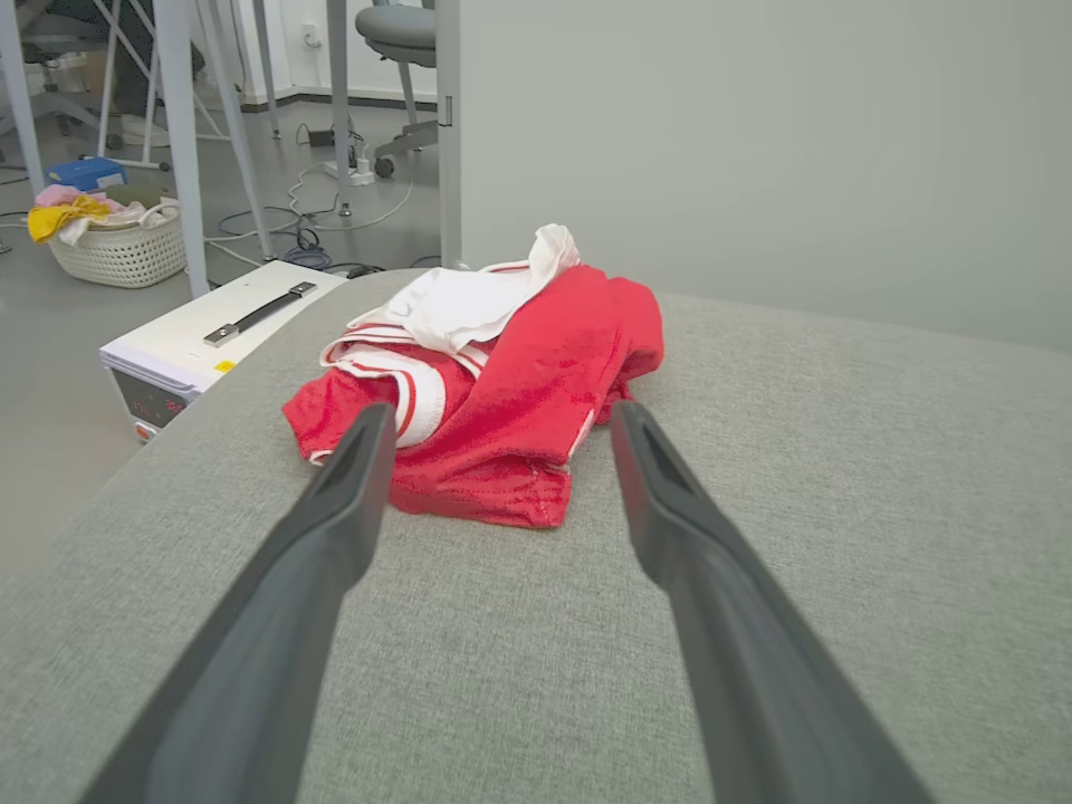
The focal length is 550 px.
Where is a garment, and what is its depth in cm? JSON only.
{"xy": [508, 395], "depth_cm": 25.5}
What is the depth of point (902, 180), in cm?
55.3
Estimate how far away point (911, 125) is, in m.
0.524
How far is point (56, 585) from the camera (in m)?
0.244
